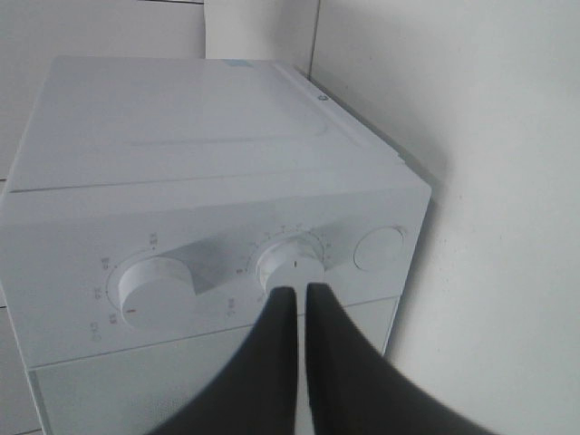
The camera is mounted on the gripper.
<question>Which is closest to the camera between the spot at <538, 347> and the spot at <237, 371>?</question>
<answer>spot at <237, 371></answer>
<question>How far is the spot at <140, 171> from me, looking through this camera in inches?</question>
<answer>9.5</answer>
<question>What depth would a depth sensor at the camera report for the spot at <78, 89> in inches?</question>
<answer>13.6</answer>
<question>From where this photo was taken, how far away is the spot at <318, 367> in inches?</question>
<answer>3.1</answer>
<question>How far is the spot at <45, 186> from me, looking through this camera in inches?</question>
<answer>8.5</answer>
